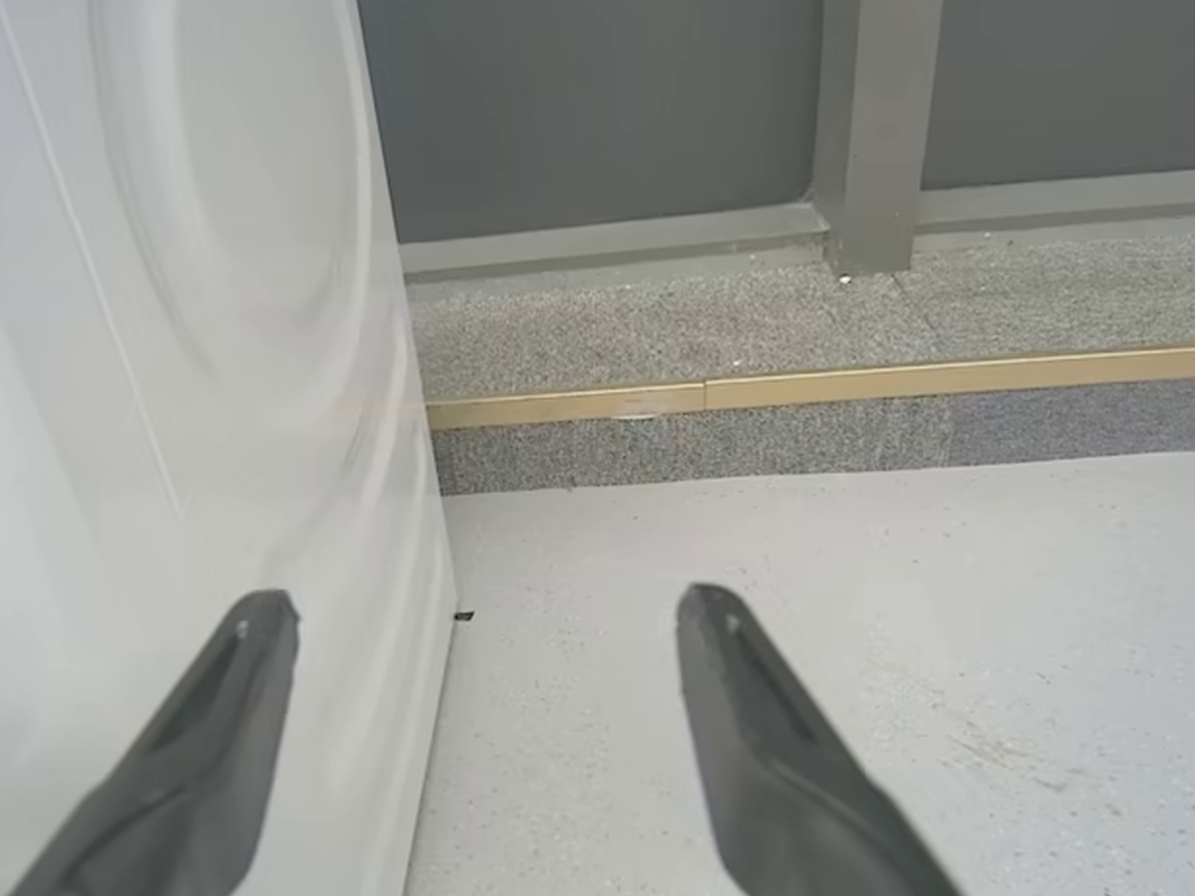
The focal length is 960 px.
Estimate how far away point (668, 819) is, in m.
0.64
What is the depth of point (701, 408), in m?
0.93
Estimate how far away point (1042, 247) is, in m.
1.06
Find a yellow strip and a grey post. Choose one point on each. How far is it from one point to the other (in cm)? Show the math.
Yellow strip: pixel (996, 367), depth ≈ 89.0 cm
Grey post: pixel (883, 18), depth ≈ 91.4 cm
Gap in the image plane ≈ 35.3 cm
Depth gap = 91.4 - 89.0 = 2.4 cm
Distance = sqrt(gap in the image plane^2 + depth gap^2) = sqrt(35.3^2 + 2.4^2) = 35.4 cm
